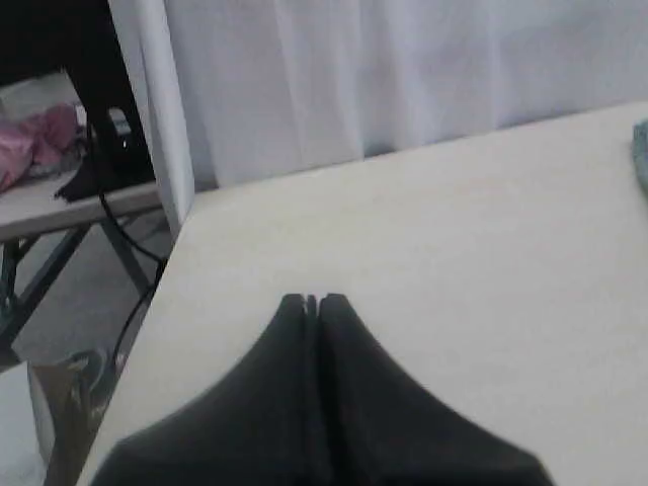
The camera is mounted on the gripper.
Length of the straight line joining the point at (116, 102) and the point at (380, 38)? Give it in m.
Best guess: 0.414 meters.

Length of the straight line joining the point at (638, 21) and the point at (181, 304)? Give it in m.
Best guess: 0.650 meters.

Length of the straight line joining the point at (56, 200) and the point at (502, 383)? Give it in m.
Best guess: 0.732 meters.

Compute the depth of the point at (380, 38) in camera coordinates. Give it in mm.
621 millimeters.

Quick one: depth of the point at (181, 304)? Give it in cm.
49.3 centimeters from the camera.

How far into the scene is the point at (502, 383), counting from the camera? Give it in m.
About 0.340 meters from the camera.

